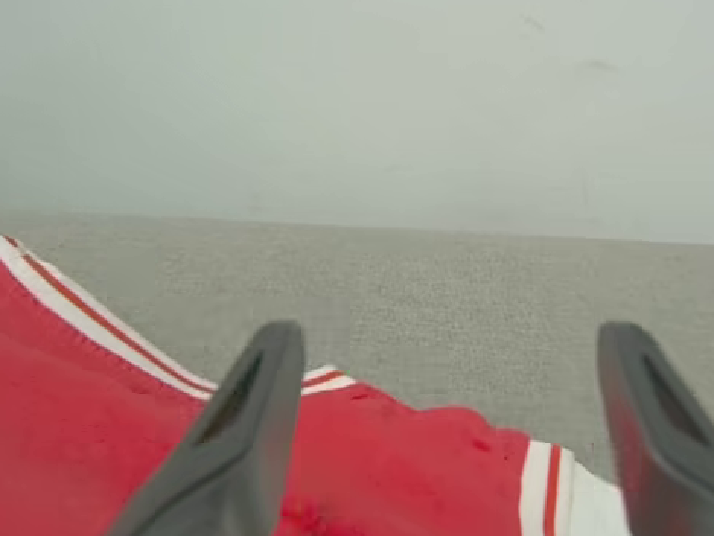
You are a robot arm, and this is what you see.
What's the z-distance of the point at <378, 491> from the camera? Tell me briefly.
Answer:
From the lens, the point at <378, 491> is about 233 mm away.
distance from camera to the point at <227, 139>? Tell me briefly.
Answer:
The z-distance from the camera to the point at <227, 139> is 612 mm.
Say the depth of the point at <128, 54>. Tell me briefly.
Answer:
Seen from the camera, the point at <128, 54> lies at a depth of 590 mm.
From where this photo was taken, how far away is the point at <693, 469>? Tell me briefly.
Answer:
Along the camera's viewing axis, the point at <693, 469> is 76 mm out.
How far from the camera would you say the point at <89, 424> is? Tell me briefly.
Answer:
The estimated depth of the point at <89, 424> from the camera is 216 mm.
Quick one: depth of the point at <331, 287>? Tell me briefly.
Answer:
The camera is separated from the point at <331, 287> by 379 mm.
Work out how far the point at <378, 491> is from the point at <693, 469>. Tell me briefly.
Answer:
distance from the point at <378, 491> to the point at <693, 469> is roughly 167 mm
How far from the point at <128, 54> is the point at <331, 287>? Tell me briefly.
Answer:
The estimated distance from the point at <128, 54> to the point at <331, 287> is 314 mm.
